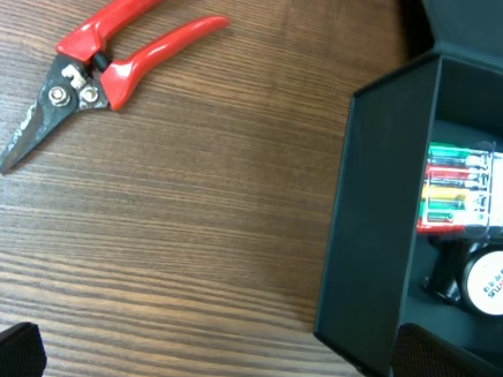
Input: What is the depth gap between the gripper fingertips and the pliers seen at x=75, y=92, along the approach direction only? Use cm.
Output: around 16 centimeters
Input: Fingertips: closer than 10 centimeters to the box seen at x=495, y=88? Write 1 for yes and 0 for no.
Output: 0
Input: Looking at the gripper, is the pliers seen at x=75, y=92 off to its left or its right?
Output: left
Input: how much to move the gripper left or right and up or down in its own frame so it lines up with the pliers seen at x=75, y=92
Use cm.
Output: 9 centimeters to the left and 4 centimeters up
